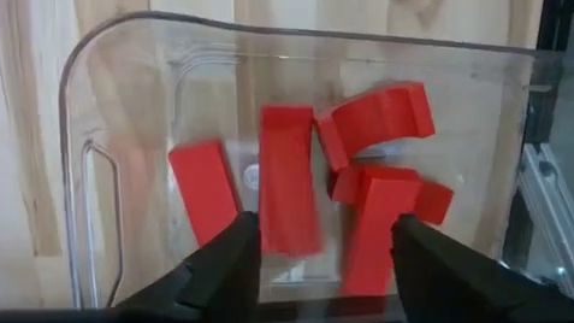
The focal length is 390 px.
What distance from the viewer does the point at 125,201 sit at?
0.244m

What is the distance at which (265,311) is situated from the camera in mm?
269

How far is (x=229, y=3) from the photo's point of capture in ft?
0.719

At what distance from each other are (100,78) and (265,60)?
0.095 meters

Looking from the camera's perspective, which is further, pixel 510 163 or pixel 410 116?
pixel 510 163

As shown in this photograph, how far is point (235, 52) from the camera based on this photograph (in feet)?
0.743

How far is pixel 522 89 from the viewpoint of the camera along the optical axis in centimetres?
24.9

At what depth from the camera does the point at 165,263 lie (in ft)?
0.845

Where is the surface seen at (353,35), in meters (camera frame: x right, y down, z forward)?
(0.039, -0.074, 0.230)

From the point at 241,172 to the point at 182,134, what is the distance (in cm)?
4.3

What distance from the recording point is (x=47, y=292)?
25.5 cm

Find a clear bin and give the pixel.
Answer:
(145, 33)

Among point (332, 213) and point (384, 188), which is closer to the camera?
point (384, 188)

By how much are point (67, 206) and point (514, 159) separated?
292 millimetres

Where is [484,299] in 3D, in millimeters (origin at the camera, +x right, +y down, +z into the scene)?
(32, 22, 62)

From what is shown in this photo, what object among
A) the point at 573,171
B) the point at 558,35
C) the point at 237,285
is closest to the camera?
the point at 237,285

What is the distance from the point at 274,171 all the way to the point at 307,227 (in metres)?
0.041

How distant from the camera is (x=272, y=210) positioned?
23.5 centimetres
